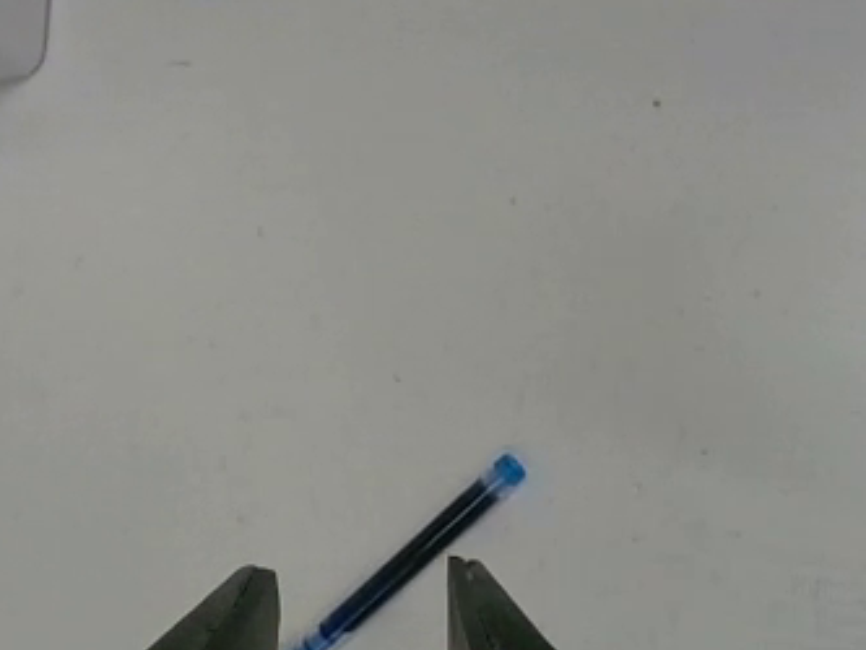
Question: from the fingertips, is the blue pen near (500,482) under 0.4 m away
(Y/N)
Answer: Y.

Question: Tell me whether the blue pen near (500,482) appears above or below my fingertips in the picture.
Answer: Above.

